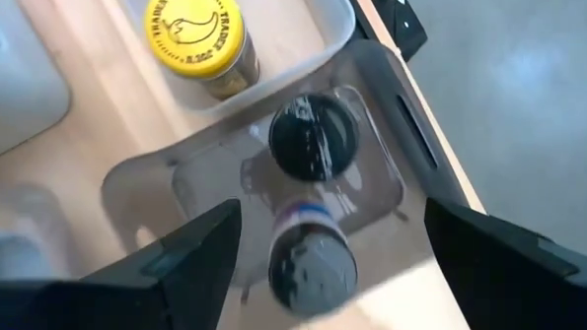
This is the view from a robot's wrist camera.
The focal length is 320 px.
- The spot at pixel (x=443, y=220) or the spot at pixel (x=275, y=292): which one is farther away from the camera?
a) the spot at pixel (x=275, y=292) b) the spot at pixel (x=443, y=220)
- a
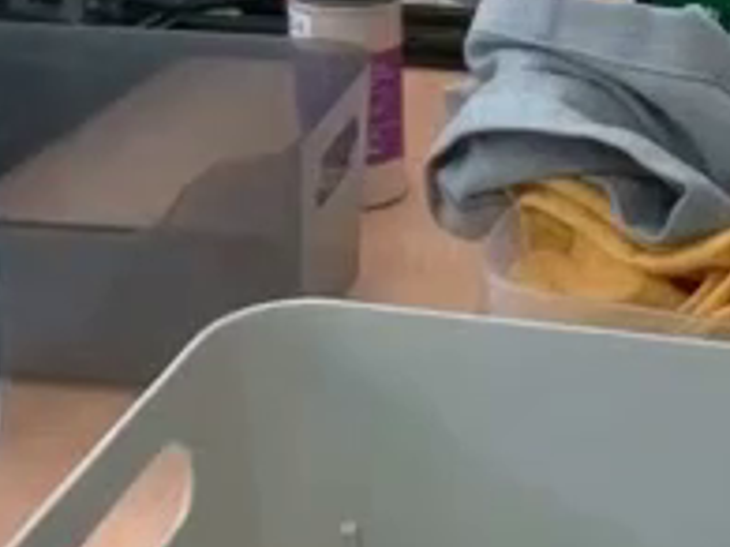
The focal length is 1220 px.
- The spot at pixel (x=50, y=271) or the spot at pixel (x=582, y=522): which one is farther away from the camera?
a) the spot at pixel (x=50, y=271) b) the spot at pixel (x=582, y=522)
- a
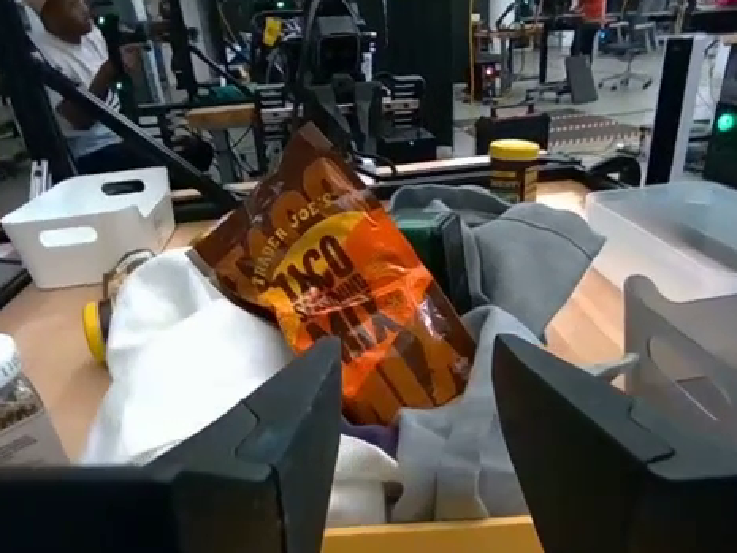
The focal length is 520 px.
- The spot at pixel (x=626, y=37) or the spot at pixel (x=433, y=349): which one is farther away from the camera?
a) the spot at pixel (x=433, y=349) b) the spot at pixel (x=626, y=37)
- b
